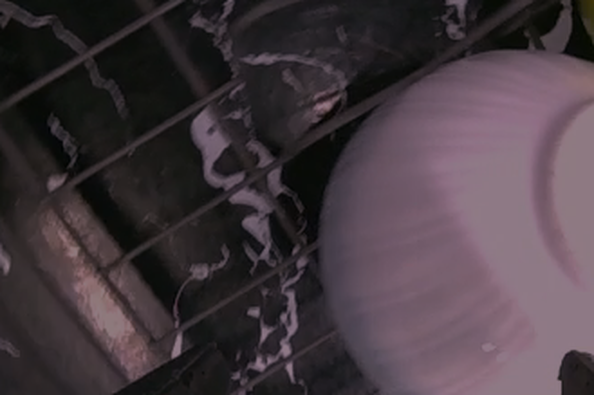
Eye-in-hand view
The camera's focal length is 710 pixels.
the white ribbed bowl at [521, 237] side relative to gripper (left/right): right
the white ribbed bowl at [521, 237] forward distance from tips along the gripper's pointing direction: 3 cm
